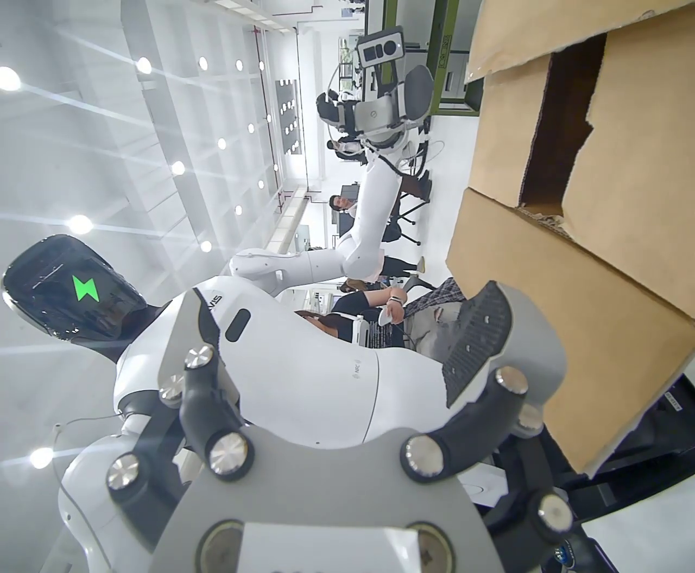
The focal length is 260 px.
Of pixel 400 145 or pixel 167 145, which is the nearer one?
pixel 400 145

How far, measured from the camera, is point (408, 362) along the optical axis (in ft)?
1.64

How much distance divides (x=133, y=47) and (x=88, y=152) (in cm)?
161.6

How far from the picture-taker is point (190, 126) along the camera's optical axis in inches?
163.03

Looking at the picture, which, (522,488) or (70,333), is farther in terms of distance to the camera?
(70,333)

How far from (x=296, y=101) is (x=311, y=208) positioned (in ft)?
8.29

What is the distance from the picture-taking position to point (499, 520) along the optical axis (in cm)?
6.1

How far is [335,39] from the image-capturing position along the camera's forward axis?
5097 mm

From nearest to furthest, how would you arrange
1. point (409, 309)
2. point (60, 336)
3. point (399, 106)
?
point (399, 106) → point (60, 336) → point (409, 309)

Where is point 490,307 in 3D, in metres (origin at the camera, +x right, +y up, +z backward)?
(0.050, -0.010, -0.086)

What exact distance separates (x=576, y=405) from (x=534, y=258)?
10.8 centimetres

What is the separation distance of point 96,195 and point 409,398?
13.612ft

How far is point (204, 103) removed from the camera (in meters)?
4.34

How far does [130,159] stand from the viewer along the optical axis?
3.28m

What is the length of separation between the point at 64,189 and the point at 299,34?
539.1 centimetres

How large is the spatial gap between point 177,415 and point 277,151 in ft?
24.48

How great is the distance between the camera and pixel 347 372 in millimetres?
457

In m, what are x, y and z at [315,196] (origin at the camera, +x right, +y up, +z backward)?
(-0.683, 2.168, -6.830)

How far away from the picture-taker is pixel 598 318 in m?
0.14

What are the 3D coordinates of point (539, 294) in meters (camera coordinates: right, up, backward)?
(0.152, -0.012, -0.190)

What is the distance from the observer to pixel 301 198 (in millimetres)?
6707

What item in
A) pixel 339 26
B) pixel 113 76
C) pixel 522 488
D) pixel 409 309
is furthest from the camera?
pixel 339 26

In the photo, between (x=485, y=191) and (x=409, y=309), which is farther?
(x=409, y=309)
